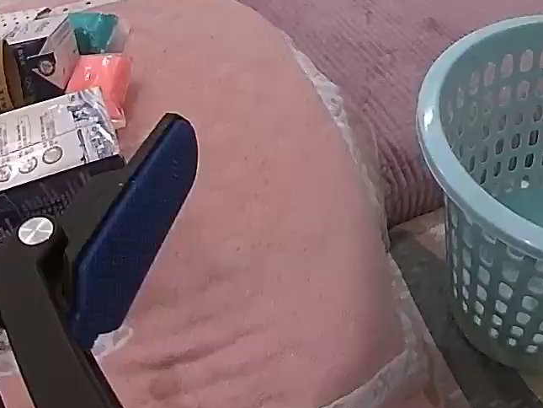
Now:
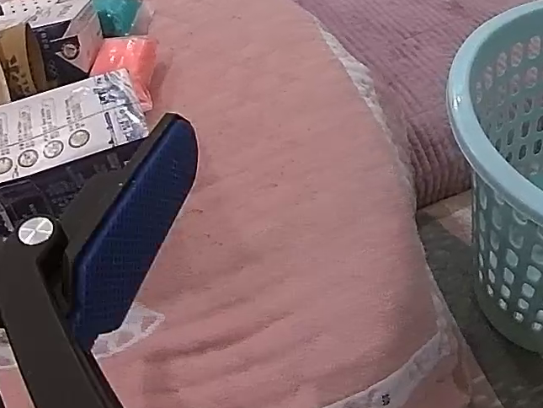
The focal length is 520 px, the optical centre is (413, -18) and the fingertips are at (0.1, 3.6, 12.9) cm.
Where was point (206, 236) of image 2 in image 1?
[177, 254]
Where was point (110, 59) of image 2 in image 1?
[85, 76]
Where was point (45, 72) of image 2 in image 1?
[22, 89]
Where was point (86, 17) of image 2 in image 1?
[62, 34]
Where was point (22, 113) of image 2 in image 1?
out of view
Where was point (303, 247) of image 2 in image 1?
[273, 266]
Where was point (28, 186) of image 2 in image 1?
[3, 201]
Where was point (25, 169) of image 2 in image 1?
[1, 184]
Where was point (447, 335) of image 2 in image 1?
[416, 352]
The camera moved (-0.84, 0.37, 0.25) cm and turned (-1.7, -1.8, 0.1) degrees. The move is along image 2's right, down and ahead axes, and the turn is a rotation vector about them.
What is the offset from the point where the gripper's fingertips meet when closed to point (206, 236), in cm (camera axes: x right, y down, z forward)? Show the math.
Match in image 1: (177, 254)
Lens distortion: too large to triangulate
Depth by eye ≈ 20.8 cm
Right of the camera ≈ -9.6 cm
Down from the camera ≈ 11.8 cm
Offset = (right, down, depth) − fingertips = (-9.6, 11.8, 20.8) − (0.1, 3.6, 12.9) = (-9.7, 8.2, 7.9) cm
Between the fingers? no
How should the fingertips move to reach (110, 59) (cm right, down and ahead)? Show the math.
Match in image 1: (85, 76)
Lens distortion: too large to triangulate
Depth by eye ≈ 27.9 cm
Right of the camera ≈ -18.7 cm
Down from the camera ≈ 4.7 cm
Offset = (right, down, depth) − fingertips = (-18.7, 4.7, 27.9) − (0.1, 3.6, 12.9) = (-18.8, 1.1, 15.0) cm
Between the fingers? no
